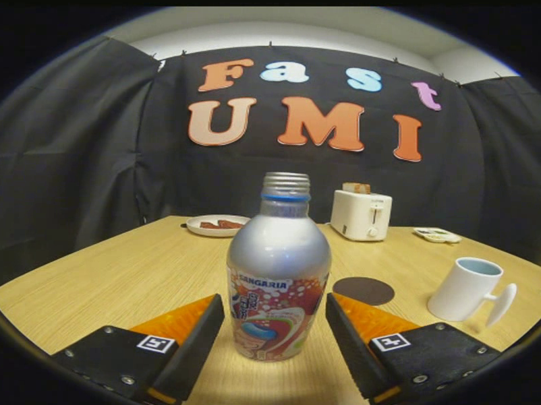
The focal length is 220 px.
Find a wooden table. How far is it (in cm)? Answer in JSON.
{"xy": [134, 273], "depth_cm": 28.7}
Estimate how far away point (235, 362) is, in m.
0.142
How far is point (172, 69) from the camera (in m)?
0.690
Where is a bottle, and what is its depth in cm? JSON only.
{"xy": [278, 273], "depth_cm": 11.5}
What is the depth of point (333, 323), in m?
0.123
